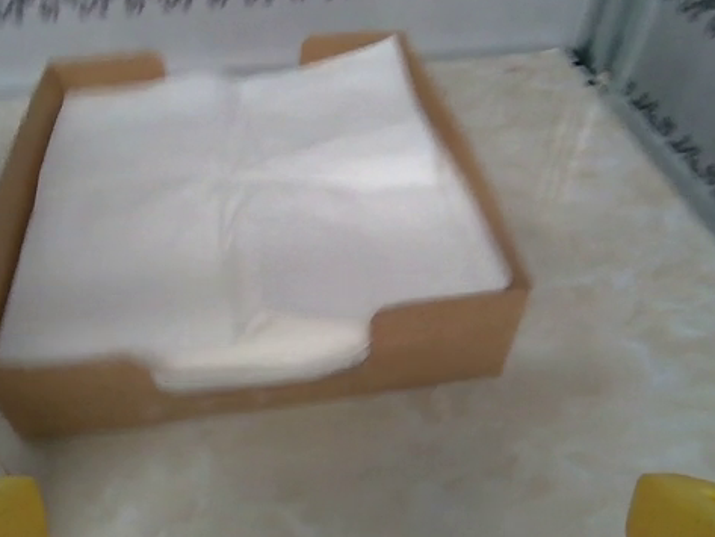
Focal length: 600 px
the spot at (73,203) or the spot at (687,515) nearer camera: the spot at (687,515)
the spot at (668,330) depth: 284 mm
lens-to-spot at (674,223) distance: 336 mm
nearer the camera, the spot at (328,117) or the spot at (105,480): the spot at (105,480)
